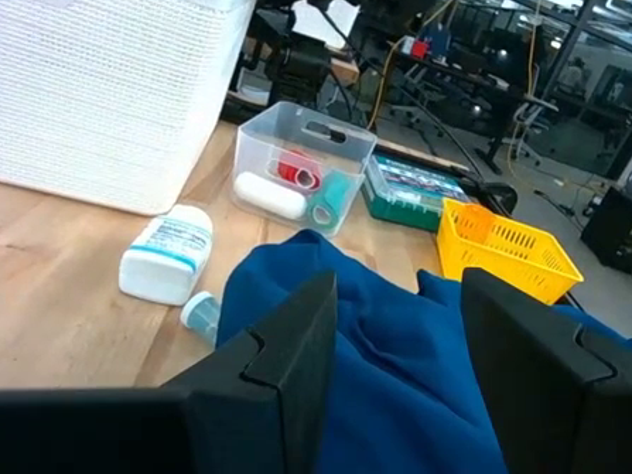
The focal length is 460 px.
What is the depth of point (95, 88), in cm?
35.0
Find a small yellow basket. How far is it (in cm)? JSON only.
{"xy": [485, 228], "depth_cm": 58.3}
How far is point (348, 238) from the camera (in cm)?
51.9
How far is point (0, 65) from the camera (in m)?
0.334
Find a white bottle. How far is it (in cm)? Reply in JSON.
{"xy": [164, 259], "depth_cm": 31.3}
